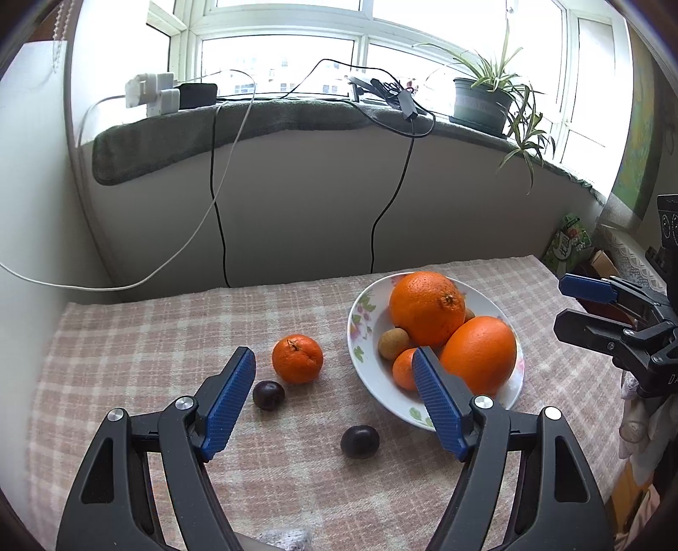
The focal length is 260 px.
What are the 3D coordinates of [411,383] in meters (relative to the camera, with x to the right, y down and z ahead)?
(0.060, 0.079, 0.186)

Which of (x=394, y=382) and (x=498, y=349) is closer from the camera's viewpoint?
(x=498, y=349)

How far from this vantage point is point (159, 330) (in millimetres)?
227

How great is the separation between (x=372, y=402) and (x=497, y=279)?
0.935 ft

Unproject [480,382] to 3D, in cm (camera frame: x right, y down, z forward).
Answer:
(10.9, 7.5, 16.2)

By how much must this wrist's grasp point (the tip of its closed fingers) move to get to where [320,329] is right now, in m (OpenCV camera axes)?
(-0.013, 0.012, 0.126)

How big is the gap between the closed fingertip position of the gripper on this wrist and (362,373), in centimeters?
6.7

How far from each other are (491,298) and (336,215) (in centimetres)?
26.5

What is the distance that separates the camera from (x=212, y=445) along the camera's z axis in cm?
6.1

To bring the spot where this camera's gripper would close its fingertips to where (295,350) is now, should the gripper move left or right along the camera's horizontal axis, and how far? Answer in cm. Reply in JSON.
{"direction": "left", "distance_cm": 2.9}

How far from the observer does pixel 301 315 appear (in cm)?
26.8

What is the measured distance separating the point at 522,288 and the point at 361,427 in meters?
0.34

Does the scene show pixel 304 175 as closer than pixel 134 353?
No

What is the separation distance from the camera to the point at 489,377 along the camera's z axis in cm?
16.0

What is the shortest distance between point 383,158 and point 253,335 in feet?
1.02

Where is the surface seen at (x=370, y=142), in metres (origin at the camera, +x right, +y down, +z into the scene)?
(0.055, -0.206, 0.344)

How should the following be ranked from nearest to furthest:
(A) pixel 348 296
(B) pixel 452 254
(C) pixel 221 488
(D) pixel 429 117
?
1. (C) pixel 221 488
2. (A) pixel 348 296
3. (D) pixel 429 117
4. (B) pixel 452 254

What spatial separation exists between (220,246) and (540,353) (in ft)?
1.56

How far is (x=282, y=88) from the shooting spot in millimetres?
866

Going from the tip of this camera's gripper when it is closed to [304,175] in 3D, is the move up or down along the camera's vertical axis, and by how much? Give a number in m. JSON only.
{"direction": "up", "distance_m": 0.187}

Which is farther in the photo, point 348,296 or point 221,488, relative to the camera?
point 348,296

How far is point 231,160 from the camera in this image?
306mm

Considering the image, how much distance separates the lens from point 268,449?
161mm

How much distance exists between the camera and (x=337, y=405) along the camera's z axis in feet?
0.64

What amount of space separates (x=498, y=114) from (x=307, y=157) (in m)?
0.44

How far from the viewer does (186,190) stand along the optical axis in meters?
0.31

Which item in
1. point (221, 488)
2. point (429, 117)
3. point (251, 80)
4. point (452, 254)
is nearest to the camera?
point (221, 488)
